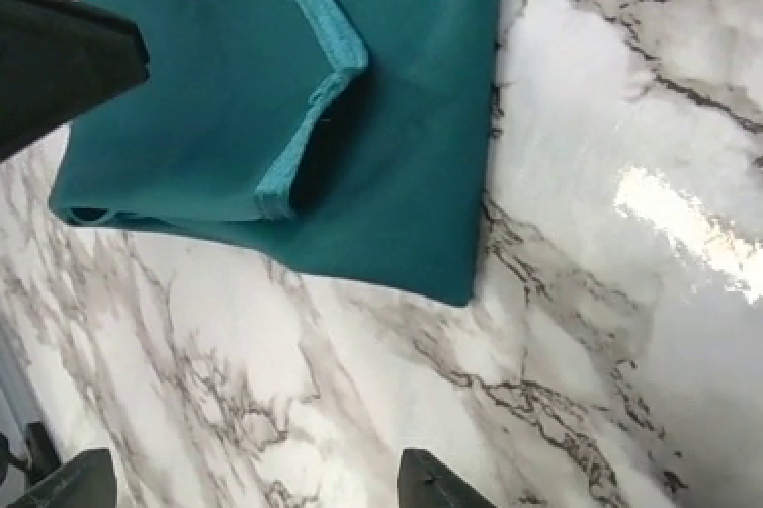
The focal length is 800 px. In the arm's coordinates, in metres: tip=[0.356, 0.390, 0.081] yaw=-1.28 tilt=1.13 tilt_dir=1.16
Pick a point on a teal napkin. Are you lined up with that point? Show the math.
Teal napkin: at (314, 13)
Going straight down, the gripper lands at: (495, 410)
Offset right in the picture ≈ -0.059 m
Offset up in the picture ≈ 0.093 m
Picture right, in the arm's axes = (cos(yaw), sin(yaw)) = (cos(-1.28), sin(-1.28)) = (0.287, -0.958)
Picture up, in the arm's axes = (-sin(yaw), cos(yaw)) = (0.958, 0.287)
Move = offset right × picture right + offset up × picture up = -0.059 × (0.287, -0.958) + 0.093 × (0.958, 0.287) = (0.072, 0.083) m
Goal = tip + move = (0.356, 0.390) + (0.072, 0.083) = (0.428, 0.473) m
Length of the move = √(0.072² + 0.083²) = 0.110 m
Lined up (within 0.02 m)? 0.110 ≥ 0.02, so no
